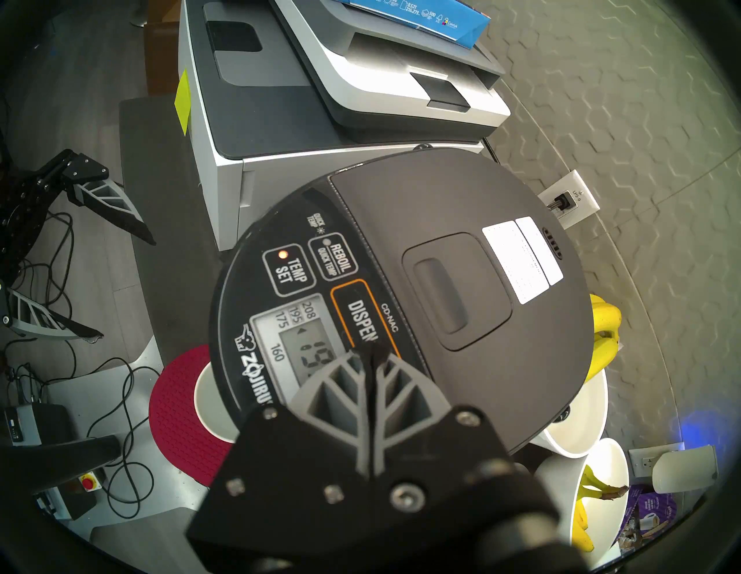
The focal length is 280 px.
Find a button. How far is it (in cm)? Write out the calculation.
Location: (289, 270)
Opposite edges: (269, 276), (308, 262)
Span in the image = √((308 - 269)² + (276 - 262)²) = 41 px
Actual span ≈ 1.9 cm
Depth = focal length · actual span / span in the image = 280 · 1.9 / 41 = 13.0 cm
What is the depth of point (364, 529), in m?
0.044
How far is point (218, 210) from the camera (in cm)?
30.5
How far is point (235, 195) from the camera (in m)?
0.292
